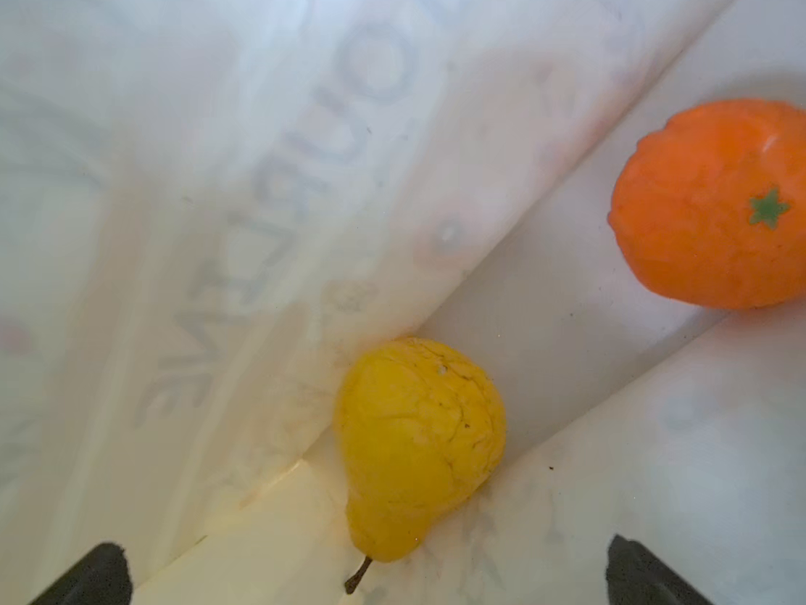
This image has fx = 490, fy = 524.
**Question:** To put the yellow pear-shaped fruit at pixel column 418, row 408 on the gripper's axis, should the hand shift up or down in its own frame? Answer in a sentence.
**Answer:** Move down.

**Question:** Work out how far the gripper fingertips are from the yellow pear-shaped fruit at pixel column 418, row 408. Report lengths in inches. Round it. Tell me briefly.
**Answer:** Something like 3 inches.

